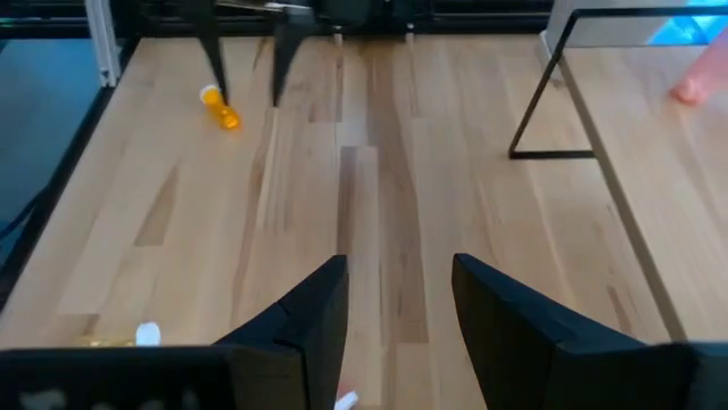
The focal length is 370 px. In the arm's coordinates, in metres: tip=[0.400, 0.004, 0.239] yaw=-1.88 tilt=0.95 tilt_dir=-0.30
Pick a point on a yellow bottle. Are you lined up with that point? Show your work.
Yellow bottle: pixel (223, 113)
Spot straight below the gripper: (387, 388)
Gap right in the picture ≈ -0.200 m
Gap up in the picture ≈ 0.306 m
Picture right, in the arm's axes = (cos(yaw), sin(yaw)) = (cos(-1.88), sin(-1.88)) = (-0.304, -0.953)
Picture up, in the arm's axes = (-sin(yaw), cos(yaw)) = (0.953, -0.304)
Move = gap right * picture right + gap up * picture up = -0.200 * (-0.304, -0.953) + 0.306 * (0.953, -0.304) = (0.352, 0.098) m
New position = tip + move = (0.400, 0.004) + (0.352, 0.098) = (0.752, 0.102) m
Length of the move = sqrt(0.352^2 + 0.098^2) = 0.365 m
Lined up (within 0.02 m)? 0.365 >= 0.02, so no
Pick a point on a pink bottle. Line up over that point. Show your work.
Pink bottle: pixel (703, 80)
Spot straight below the gripper: (387, 388)
Gap right in the picture ≈ 0.233 m
Gap up in the picture ≈ 0.183 m
Picture right, in the arm's axes = (cos(yaw), sin(yaw)) = (cos(-1.88), sin(-1.88)) = (-0.304, -0.953)
Picture up, in the arm's axes = (-sin(yaw), cos(yaw)) = (0.953, -0.304)
Move = gap right * picture right + gap up * picture up = 0.233 * (-0.304, -0.953) + 0.183 * (0.953, -0.304) = (0.104, -0.278) m
New position = tip + move = (0.400, 0.004) + (0.104, -0.278) = (0.504, -0.274) m
Length of the move = sqrt(0.104^2 + (-0.278)^2) = 0.297 m
Already lined up (within 0.02 m)? 0.297 >= 0.02, so no
